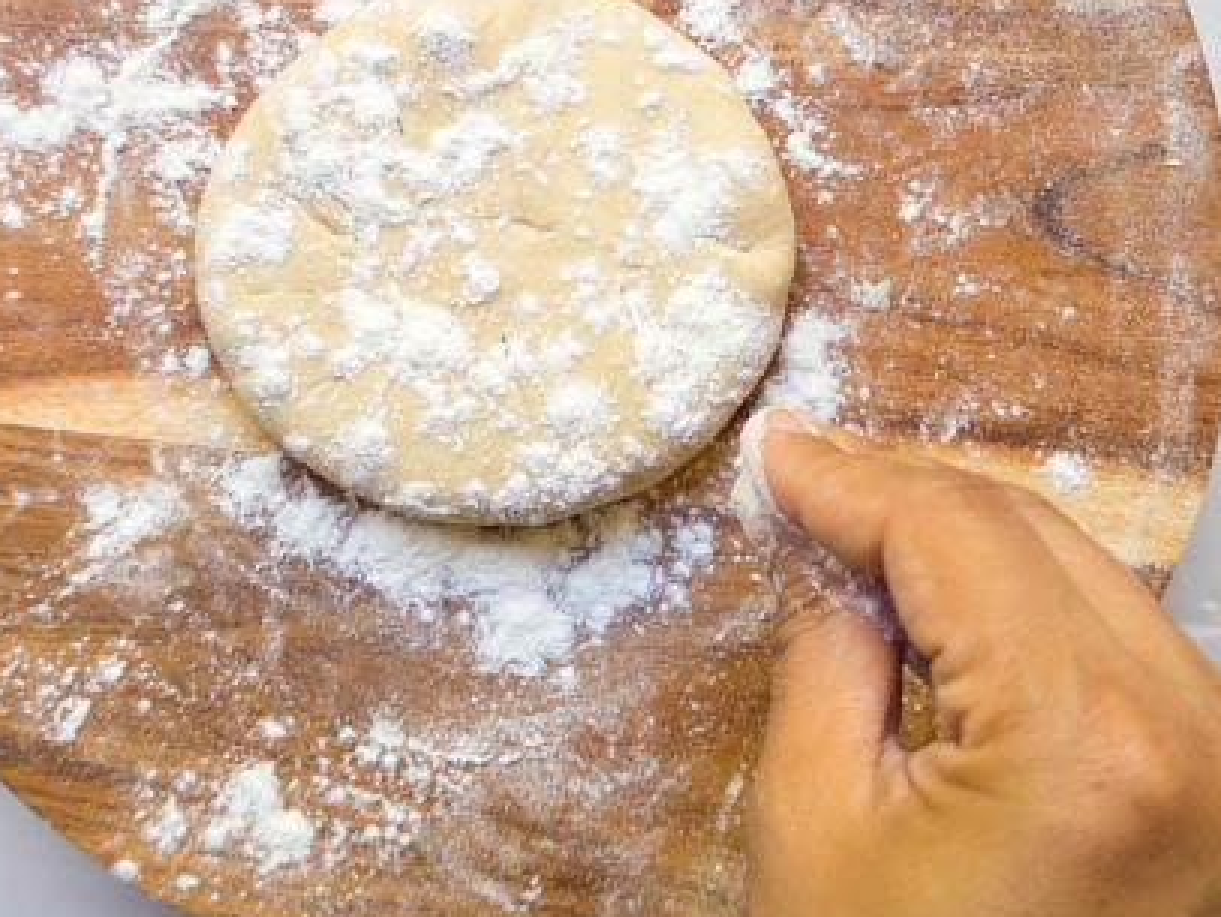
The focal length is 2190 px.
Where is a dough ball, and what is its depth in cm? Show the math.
Position in the image: (497, 251)
Endpoints: (196, 287), (792, 214)
Size in pixels = sqrt((792 - 196)^2 + (287 - 214)^2) = 600 px
Actual size ≈ 12.4 cm
Distance = focal length * actual size / size in pixels = 2190 * 12.4 / 600 = 45.3 cm
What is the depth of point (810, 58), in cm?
46.4
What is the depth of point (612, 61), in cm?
45.2
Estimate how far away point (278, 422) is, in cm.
45.4
